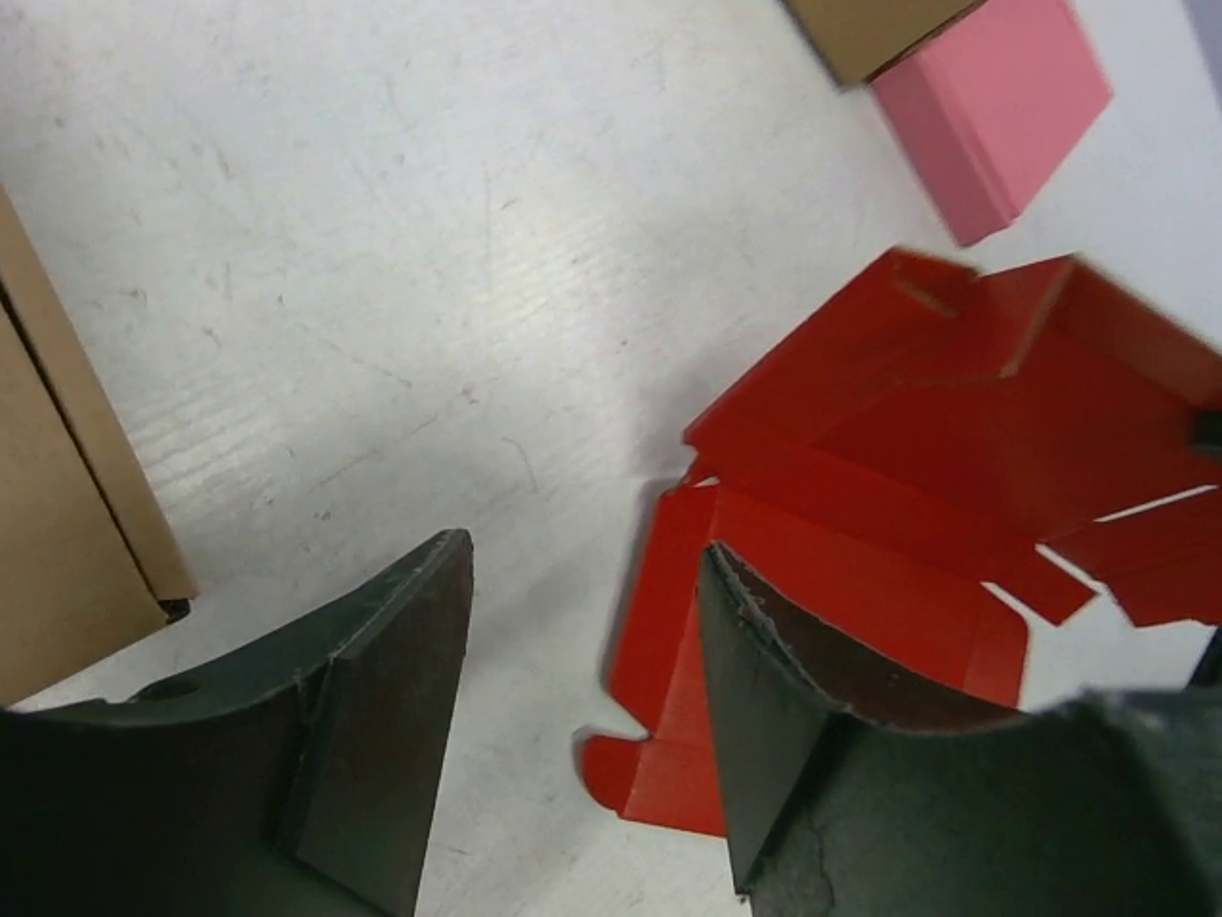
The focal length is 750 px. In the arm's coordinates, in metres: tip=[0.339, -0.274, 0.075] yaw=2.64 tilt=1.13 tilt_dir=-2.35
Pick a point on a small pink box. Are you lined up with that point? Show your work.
Small pink box: pixel (990, 106)
Going straight down, the gripper lands at: (473, 563)
Gap right in the picture ~ 0.197 m
Gap up in the picture ~ 0.189 m
Picture right, in the arm's axes = (cos(yaw), sin(yaw)) = (cos(2.64), sin(2.64)) = (-0.877, 0.481)
Picture up, in the arm's axes = (-sin(yaw), cos(yaw)) = (-0.481, -0.877)
Move = gap right * picture right + gap up * picture up = 0.197 * (-0.877, 0.481) + 0.189 * (-0.481, -0.877) = (-0.264, -0.071) m
New position = tip + move = (0.339, -0.274) + (-0.264, -0.071) = (0.075, -0.345) m
Distance to move = sqrt((-0.264)**2 + (-0.071)**2) = 0.273 m
Lined up (within 0.02 m)? 0.273 >= 0.02, so no
